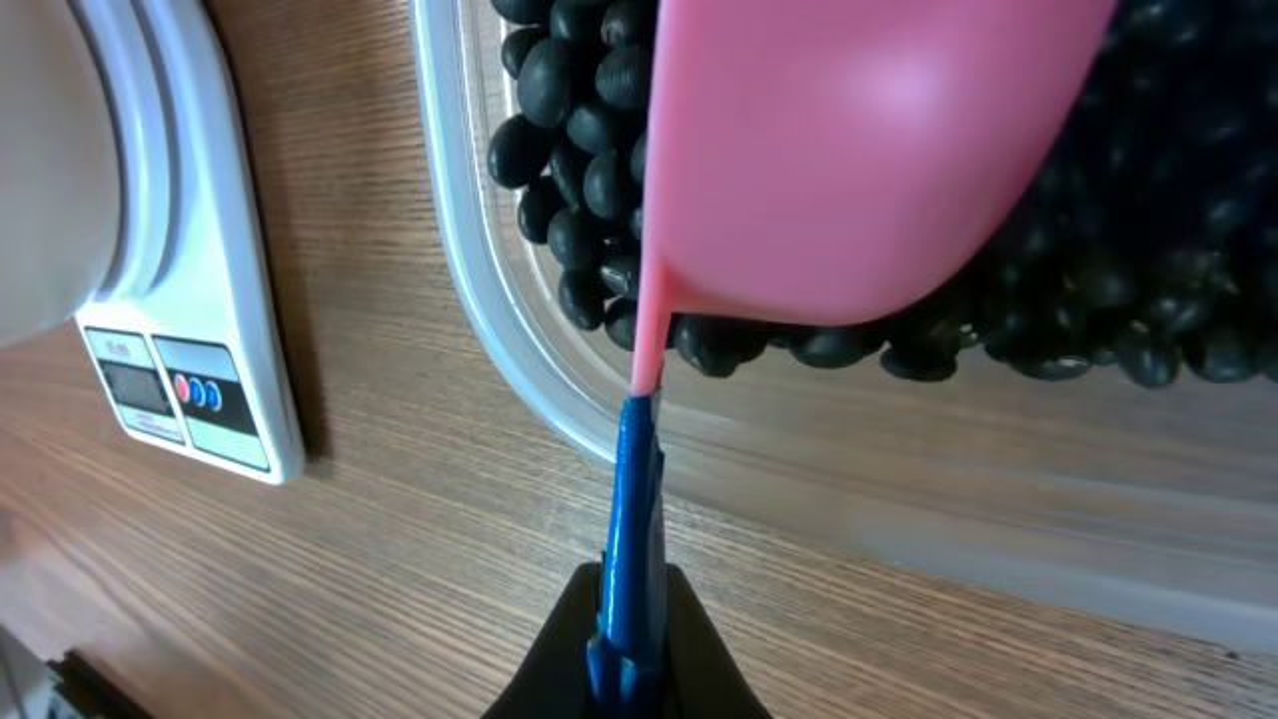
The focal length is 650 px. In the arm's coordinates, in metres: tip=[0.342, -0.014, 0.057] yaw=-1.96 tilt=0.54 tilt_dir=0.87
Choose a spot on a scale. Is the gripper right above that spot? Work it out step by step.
Scale: pixel (174, 322)
Where the gripper would land: (781, 437)
Offset right in the image ≈ -0.245 m
Offset up in the image ≈ 0.004 m
Image right, in the arm's axes = (cos(yaw), sin(yaw)) = (cos(-1.96), sin(-1.96)) = (-0.379, -0.925)
Image up, in the arm's axes = (-sin(yaw), cos(yaw)) = (0.925, -0.379)
Move = offset right × image right + offset up × image up = -0.245 × (-0.379, -0.925) + 0.004 × (0.925, -0.379) = (0.097, 0.225) m
Goal = tip + move = (0.342, -0.014) + (0.097, 0.225) = (0.439, 0.211) m
Distance to move = √(0.097² + 0.225²) = 0.245 m
Lined up (within 0.02 m)? 0.245 ≥ 0.02, so no
